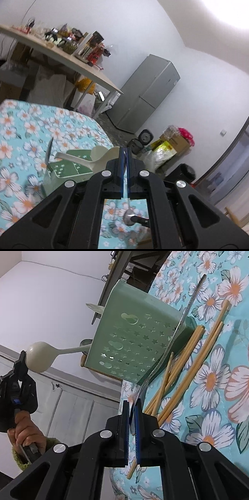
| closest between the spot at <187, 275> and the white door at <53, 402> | The spot at <187, 275> |
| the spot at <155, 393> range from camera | 27.1 cm |
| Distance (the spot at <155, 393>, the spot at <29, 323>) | 182.9 cm |
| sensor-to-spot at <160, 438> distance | 7.5 cm |
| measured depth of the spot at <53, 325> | 157.6 cm |
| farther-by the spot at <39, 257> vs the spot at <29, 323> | 24.9 cm |
